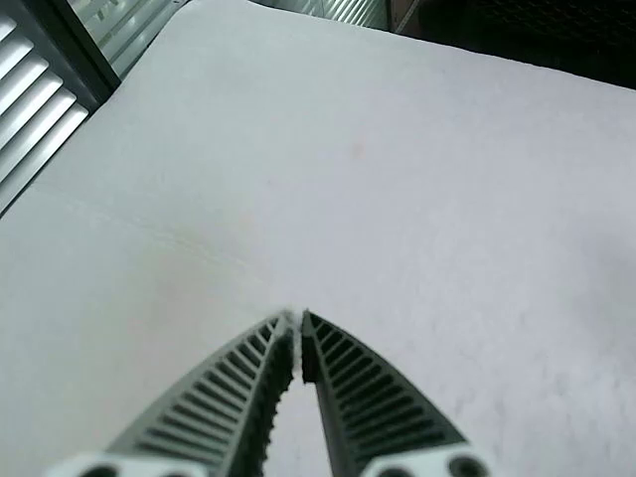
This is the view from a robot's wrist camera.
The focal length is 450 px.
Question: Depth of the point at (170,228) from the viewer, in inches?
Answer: 15.1 inches

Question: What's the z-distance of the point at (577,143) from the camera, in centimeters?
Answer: 37.9 centimeters

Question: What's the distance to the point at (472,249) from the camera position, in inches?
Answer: 13.7 inches

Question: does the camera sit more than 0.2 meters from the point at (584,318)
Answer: yes

